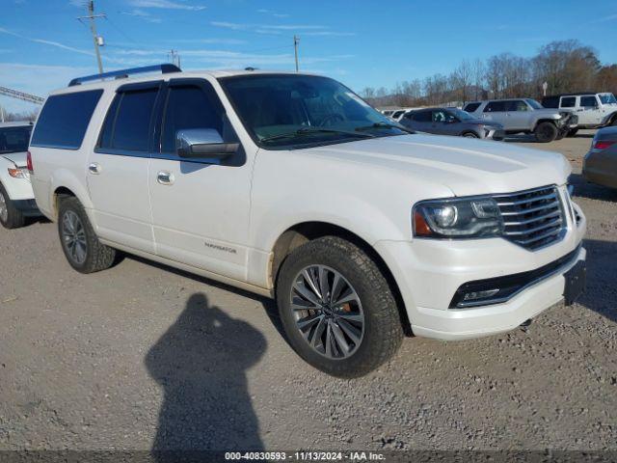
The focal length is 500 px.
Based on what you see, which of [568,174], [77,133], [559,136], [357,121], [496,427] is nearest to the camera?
[496,427]

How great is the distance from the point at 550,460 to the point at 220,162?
263 cm

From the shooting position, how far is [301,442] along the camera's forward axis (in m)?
2.60

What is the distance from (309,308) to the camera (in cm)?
317

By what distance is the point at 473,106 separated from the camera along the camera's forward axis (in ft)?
75.3

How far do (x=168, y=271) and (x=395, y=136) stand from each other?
290 centimetres

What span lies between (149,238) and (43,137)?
239 centimetres

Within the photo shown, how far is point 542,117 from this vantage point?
1992cm

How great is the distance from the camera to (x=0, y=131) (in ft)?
27.8

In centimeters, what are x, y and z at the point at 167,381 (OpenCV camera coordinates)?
(-92, 98, 323)

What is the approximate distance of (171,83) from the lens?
405 centimetres

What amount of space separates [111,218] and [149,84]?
4.22 feet

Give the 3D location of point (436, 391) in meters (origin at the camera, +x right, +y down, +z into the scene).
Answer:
(0.77, 0.97, 3.00)

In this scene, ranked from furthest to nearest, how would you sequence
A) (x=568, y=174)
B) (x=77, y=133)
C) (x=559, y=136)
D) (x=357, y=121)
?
(x=559, y=136), (x=77, y=133), (x=357, y=121), (x=568, y=174)

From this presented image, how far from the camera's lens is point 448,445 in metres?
2.53

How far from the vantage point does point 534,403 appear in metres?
2.80

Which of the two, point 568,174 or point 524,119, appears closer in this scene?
point 568,174

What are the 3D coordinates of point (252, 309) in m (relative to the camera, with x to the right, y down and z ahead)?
(-0.48, 0.66, 4.24)

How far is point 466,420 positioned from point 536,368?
742 mm

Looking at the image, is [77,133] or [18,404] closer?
[18,404]

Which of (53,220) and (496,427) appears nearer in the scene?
(496,427)

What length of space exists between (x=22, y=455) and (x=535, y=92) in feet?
205

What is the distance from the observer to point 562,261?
2.93 m
